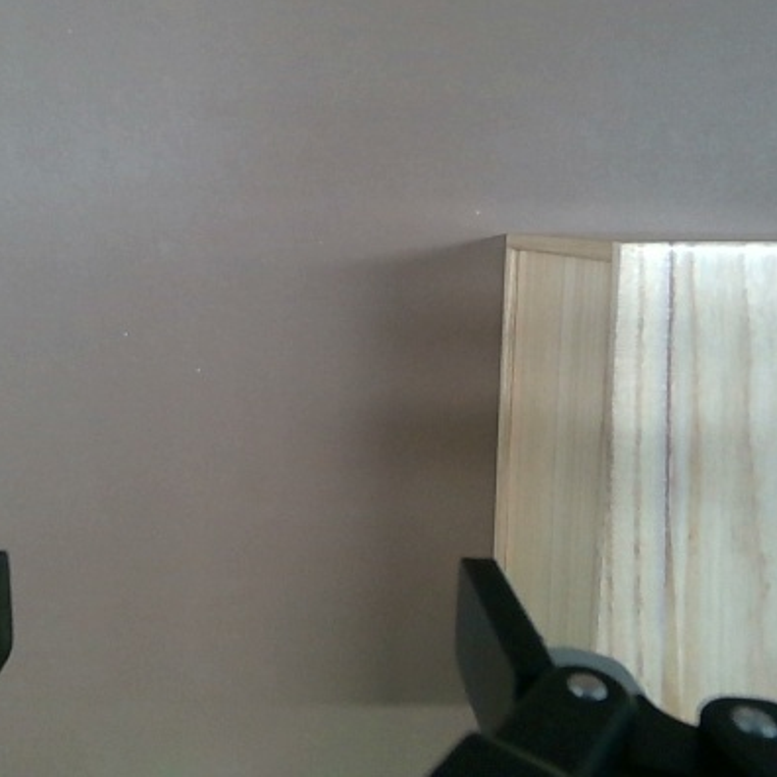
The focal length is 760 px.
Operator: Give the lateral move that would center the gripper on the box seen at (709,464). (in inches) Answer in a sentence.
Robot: In the left-right direction, the box seen at (709,464) is displaced from the claw by 9.7 inches right.
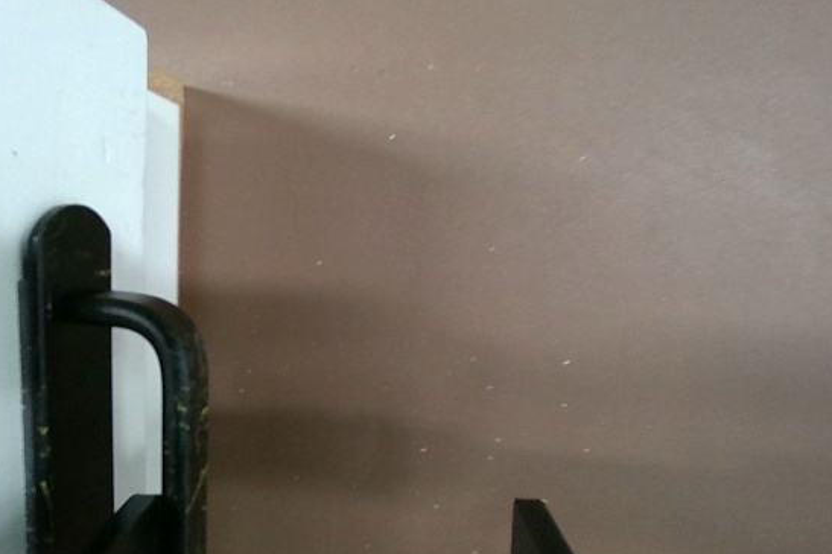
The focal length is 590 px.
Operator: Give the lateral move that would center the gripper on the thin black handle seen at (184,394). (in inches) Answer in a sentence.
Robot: In the left-right direction, the thin black handle seen at (184,394) is displaced from the claw by 1.4 inches left.
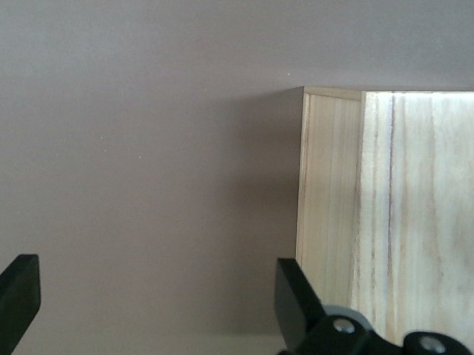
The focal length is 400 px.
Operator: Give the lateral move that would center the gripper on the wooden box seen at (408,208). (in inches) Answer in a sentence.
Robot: In the left-right direction, the wooden box seen at (408,208) is displaced from the claw by 9.6 inches right.
